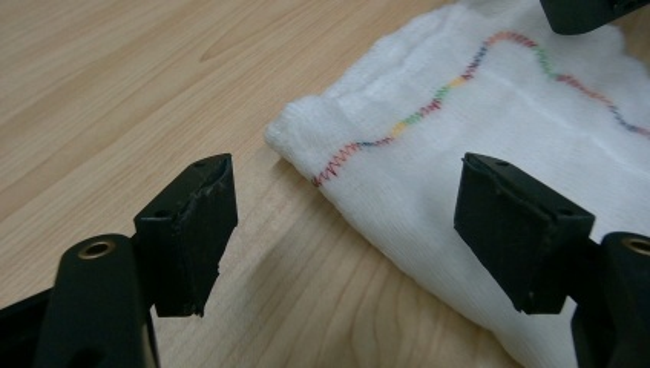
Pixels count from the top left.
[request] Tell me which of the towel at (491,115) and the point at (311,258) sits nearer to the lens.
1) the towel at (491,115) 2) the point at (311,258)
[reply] 2)
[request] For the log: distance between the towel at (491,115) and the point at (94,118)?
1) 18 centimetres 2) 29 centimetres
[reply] 1)
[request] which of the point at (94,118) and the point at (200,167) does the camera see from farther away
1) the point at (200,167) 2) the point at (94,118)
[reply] 2)
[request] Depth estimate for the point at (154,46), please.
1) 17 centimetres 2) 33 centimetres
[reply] 1)
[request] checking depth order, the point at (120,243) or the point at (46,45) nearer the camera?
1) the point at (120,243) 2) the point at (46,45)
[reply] 1)
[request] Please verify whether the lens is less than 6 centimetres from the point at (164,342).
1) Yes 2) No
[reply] 2)
